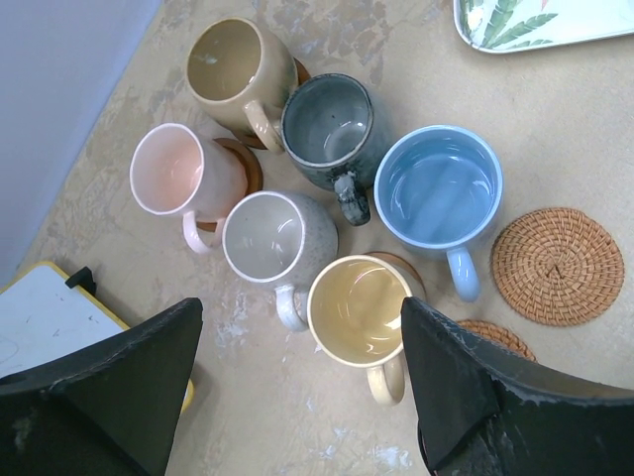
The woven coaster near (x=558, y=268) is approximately 10.0cm in width.
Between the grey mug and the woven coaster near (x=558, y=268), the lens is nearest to the woven coaster.
